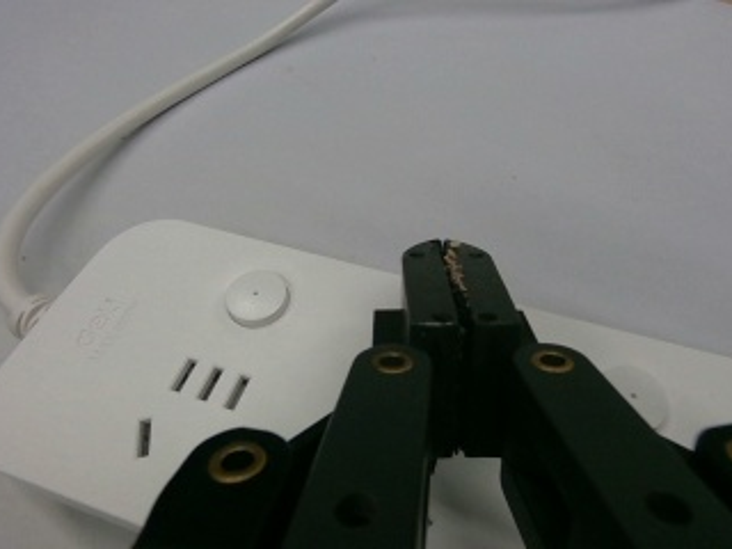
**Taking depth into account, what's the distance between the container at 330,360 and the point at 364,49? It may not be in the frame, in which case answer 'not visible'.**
not visible

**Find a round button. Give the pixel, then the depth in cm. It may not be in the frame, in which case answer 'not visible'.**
257,298, 11.8cm

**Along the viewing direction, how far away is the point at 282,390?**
10.5cm

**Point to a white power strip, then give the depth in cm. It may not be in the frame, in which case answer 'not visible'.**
145,367, 11.0cm

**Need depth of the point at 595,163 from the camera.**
18.7cm

